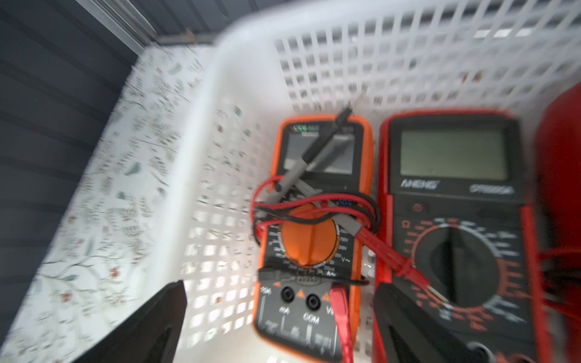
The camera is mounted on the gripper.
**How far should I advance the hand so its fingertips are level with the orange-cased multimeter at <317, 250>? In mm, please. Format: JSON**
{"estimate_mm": 45}

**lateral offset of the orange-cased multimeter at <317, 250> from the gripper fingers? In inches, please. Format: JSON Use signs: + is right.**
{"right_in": 0.9}

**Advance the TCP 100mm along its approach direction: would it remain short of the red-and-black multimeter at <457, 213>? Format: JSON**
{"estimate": false}

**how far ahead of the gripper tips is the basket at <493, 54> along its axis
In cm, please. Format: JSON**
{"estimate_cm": 9.5}

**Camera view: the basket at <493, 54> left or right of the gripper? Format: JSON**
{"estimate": "right"}

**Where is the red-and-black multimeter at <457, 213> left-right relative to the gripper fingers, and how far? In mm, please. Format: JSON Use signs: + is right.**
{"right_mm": 115}

